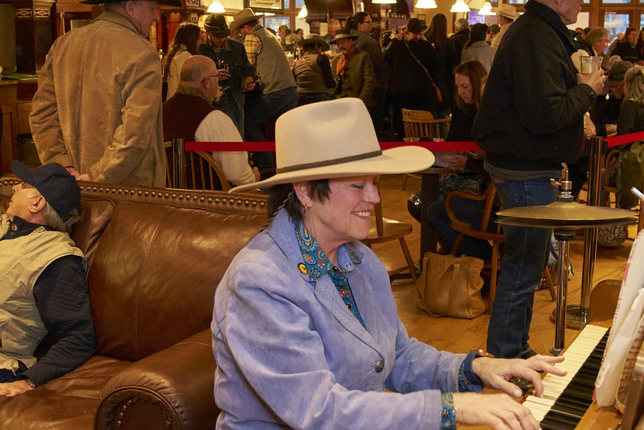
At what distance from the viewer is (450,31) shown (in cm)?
1912

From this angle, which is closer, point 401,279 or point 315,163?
point 315,163

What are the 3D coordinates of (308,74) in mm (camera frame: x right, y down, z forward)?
(-123, -1267, 8015)

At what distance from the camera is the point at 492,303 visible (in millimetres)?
4275

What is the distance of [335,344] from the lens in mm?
1663

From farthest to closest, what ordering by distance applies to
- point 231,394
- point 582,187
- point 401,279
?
point 582,187 > point 401,279 > point 231,394

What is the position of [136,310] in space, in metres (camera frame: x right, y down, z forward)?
(-0.60, 0.31, 2.82)

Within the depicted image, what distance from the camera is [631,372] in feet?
4.32

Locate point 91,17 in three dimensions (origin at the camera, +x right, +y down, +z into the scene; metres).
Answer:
(-2.27, -1.94, 8.81)

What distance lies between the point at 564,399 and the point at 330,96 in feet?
22.7

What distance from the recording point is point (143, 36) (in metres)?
3.71

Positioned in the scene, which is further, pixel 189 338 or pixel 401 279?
pixel 401 279

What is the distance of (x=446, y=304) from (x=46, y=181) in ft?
8.07

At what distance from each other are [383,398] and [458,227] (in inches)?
128

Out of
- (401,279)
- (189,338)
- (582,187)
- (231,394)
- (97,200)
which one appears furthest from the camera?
(582,187)

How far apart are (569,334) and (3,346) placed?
285 cm

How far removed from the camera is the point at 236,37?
6.87 metres

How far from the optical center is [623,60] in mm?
8650

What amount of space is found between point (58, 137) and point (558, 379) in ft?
8.97

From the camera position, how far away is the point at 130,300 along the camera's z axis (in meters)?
2.84

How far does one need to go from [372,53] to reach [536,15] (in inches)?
180

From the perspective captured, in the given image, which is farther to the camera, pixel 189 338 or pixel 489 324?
pixel 489 324

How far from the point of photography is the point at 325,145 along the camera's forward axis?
1.66m
